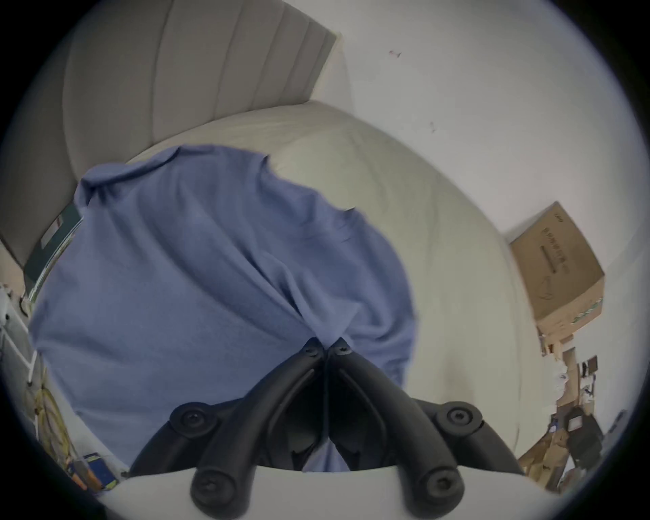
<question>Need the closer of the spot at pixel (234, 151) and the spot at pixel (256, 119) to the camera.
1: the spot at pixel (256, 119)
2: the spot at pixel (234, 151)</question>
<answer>2: the spot at pixel (234, 151)</answer>
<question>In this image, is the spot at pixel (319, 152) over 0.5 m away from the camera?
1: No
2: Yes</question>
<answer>1: No</answer>
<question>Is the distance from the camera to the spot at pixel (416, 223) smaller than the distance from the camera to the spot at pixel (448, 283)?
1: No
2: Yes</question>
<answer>1: No</answer>
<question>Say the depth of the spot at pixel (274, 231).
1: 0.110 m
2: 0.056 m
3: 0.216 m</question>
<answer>3: 0.216 m</answer>
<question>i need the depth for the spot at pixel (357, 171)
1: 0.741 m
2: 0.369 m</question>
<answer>2: 0.369 m</answer>
